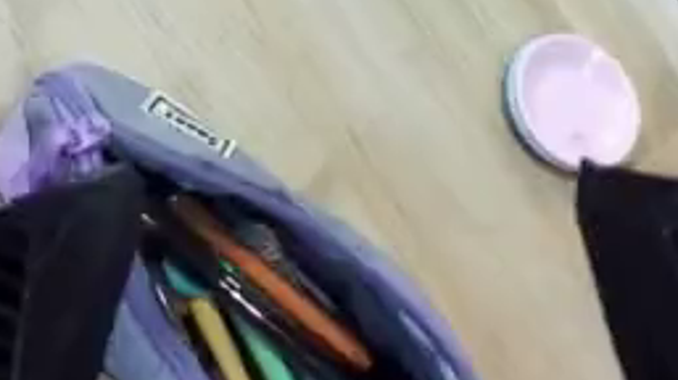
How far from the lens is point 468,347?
0.470m

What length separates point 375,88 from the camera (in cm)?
49.2

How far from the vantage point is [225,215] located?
0.394 metres

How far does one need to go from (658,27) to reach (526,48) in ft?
0.375

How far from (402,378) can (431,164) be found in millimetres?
125

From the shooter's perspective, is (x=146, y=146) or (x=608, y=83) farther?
(x=608, y=83)

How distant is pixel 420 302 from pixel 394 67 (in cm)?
17.6

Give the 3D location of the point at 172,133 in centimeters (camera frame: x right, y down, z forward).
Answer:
(-6.0, -2.1, 35.2)

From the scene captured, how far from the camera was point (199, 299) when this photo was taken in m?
0.395

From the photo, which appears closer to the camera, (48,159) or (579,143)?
(48,159)

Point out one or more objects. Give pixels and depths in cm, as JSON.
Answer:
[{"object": "unzipped lavender bag", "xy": [267, 354], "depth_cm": 40.2}]

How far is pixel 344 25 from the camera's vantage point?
495 millimetres

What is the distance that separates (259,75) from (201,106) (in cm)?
3.5

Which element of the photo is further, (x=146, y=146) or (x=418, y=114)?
(x=418, y=114)

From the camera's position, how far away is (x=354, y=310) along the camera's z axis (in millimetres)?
399

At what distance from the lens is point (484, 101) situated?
515 mm

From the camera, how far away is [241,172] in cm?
34.2

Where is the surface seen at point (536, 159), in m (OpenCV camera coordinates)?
(0.106, -0.017, 0.517)
